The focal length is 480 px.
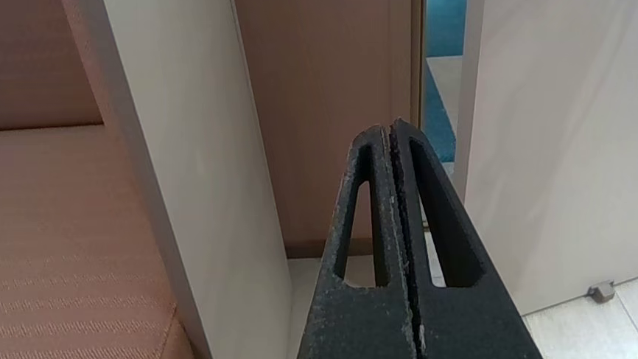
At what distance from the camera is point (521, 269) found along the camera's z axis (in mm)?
828

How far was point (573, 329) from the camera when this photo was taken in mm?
881

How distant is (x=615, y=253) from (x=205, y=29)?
0.819 m

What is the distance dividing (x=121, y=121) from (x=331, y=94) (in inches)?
20.08

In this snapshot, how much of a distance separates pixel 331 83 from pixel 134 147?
49.5 centimetres

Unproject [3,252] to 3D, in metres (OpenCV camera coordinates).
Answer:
(-0.389, 0.090, 0.611)

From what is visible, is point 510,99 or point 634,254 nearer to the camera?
point 510,99

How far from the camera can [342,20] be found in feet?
2.600

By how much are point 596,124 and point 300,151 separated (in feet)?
1.704

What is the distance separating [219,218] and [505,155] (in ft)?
1.344

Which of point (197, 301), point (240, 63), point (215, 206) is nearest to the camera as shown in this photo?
point (197, 301)

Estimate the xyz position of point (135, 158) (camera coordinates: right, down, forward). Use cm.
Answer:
(-16.1, -1.9, 42.8)

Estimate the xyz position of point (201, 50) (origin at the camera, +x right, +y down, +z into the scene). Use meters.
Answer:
(-0.142, -0.157, 0.582)

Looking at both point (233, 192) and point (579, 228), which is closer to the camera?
point (233, 192)

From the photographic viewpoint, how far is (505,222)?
0.753 m

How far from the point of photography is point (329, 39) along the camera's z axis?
31.86 inches

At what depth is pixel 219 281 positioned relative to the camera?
586 mm

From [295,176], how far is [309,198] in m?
0.069

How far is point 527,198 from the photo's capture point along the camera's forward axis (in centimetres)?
73.4

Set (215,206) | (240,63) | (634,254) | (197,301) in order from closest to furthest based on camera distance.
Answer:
(197,301) < (215,206) < (240,63) < (634,254)

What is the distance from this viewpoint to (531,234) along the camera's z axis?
2.567ft

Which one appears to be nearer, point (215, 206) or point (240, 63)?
point (215, 206)

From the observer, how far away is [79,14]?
1.236 feet
